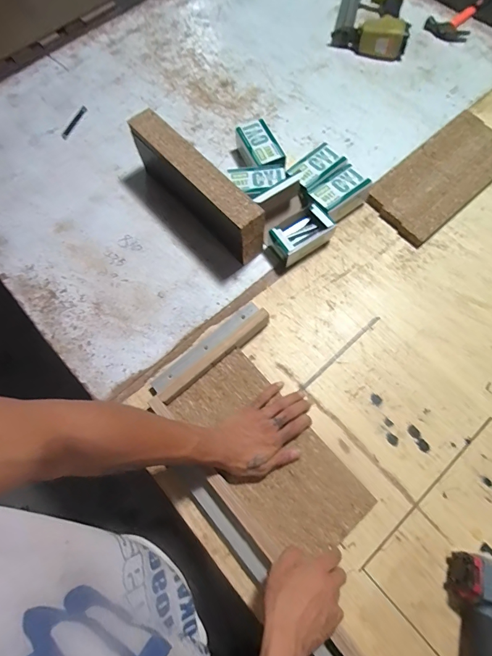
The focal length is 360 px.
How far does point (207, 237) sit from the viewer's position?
0.69 meters

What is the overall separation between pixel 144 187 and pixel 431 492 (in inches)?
29.14

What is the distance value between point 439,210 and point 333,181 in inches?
8.24

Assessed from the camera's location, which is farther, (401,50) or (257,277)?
(401,50)

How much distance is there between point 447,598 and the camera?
499 mm

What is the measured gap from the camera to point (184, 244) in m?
0.70

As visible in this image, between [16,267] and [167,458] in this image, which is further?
[16,267]

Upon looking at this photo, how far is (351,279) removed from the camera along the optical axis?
0.67 meters

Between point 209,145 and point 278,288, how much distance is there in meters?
0.36

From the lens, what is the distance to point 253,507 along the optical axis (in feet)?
1.73

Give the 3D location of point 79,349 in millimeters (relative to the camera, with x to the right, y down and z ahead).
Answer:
(-289, 38, 632)

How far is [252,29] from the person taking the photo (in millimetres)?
876

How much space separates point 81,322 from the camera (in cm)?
65.0

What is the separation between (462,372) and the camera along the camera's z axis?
60.2 centimetres

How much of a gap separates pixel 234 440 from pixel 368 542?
0.25 meters

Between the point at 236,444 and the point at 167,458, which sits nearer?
the point at 167,458

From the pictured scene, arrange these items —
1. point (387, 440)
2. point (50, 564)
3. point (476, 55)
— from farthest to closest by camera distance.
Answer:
1. point (476, 55)
2. point (387, 440)
3. point (50, 564)

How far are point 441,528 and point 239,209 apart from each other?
1.847ft

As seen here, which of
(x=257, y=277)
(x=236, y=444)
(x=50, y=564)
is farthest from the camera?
(x=257, y=277)

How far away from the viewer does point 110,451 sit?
0.35 meters

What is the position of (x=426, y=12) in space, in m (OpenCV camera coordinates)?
(0.434, -0.757, 0.874)

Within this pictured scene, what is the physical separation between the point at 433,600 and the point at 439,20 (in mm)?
1178

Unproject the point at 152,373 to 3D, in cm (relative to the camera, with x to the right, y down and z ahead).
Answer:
(-15.8, 7.7, 61.8)
